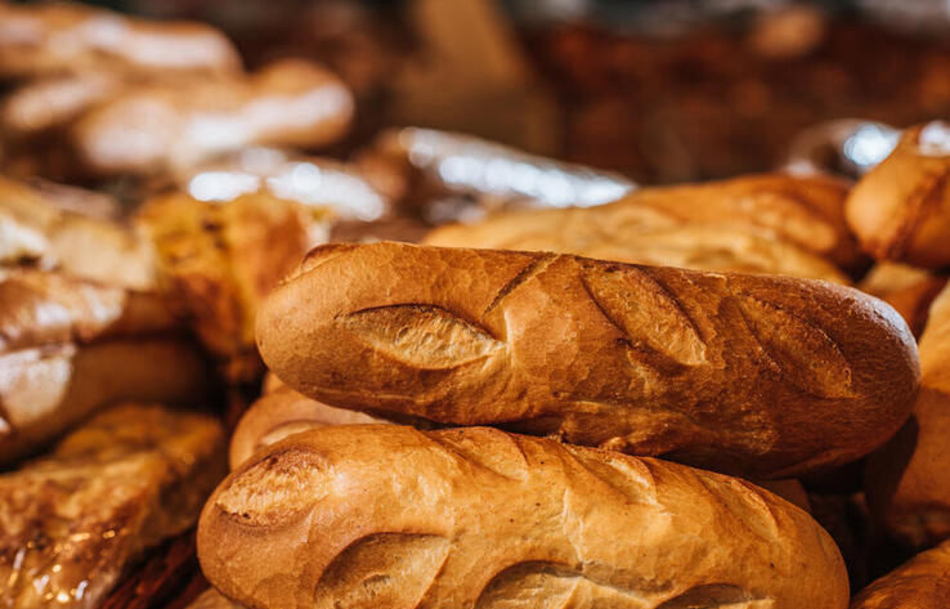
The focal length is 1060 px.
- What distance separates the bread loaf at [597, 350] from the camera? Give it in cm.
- 44.0cm.
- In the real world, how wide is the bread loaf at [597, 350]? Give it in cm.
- My estimate is 7.7cm.
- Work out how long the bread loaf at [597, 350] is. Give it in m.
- Best guess, 0.280m.
